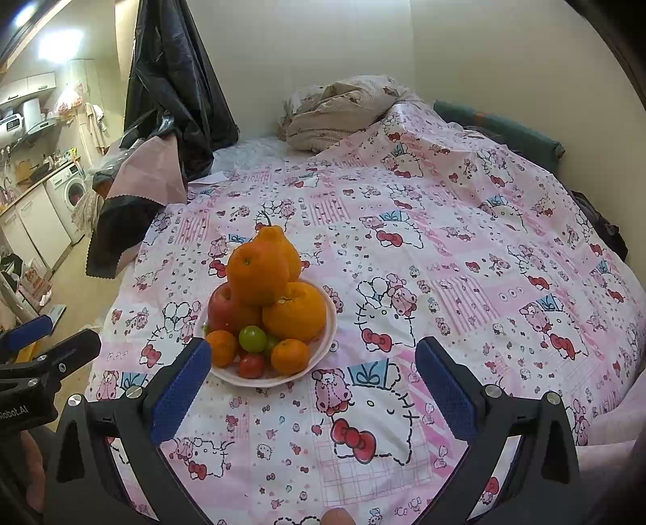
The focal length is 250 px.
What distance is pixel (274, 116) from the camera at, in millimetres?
1401

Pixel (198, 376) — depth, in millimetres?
95

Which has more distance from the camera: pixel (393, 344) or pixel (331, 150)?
pixel (331, 150)

